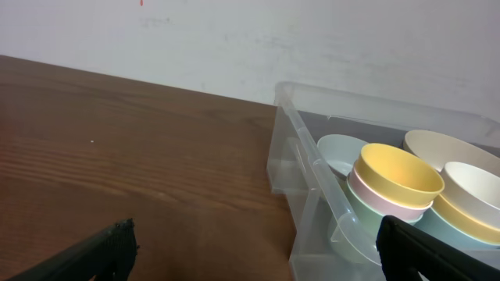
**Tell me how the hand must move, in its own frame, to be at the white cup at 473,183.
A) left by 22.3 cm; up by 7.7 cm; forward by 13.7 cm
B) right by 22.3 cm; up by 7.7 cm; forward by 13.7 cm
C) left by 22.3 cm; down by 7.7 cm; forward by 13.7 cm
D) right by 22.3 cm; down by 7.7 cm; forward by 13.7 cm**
D) right by 22.3 cm; down by 7.7 cm; forward by 13.7 cm

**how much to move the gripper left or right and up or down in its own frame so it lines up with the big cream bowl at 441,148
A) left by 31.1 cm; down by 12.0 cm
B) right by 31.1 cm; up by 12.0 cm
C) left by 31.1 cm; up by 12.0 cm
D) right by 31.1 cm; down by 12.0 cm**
D) right by 31.1 cm; down by 12.0 cm

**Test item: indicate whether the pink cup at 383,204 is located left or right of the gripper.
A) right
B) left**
A) right

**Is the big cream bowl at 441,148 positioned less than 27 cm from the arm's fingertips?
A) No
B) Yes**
A) No

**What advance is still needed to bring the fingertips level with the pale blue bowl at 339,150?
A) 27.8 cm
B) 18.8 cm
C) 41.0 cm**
A) 27.8 cm

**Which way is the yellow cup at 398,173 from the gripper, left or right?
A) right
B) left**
A) right

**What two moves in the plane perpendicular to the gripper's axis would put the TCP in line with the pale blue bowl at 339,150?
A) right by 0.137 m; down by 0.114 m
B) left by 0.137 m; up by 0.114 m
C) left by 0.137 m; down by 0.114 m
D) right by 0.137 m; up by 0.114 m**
A) right by 0.137 m; down by 0.114 m

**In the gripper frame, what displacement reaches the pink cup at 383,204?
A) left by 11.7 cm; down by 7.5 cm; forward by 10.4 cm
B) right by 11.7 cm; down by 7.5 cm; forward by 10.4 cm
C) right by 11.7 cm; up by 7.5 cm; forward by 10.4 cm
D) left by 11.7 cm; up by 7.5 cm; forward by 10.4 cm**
B) right by 11.7 cm; down by 7.5 cm; forward by 10.4 cm

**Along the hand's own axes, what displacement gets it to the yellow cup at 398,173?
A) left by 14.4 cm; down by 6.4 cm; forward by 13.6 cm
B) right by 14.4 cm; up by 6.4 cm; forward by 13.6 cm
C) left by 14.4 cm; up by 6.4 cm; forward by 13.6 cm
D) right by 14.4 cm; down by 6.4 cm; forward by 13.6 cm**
D) right by 14.4 cm; down by 6.4 cm; forward by 13.6 cm

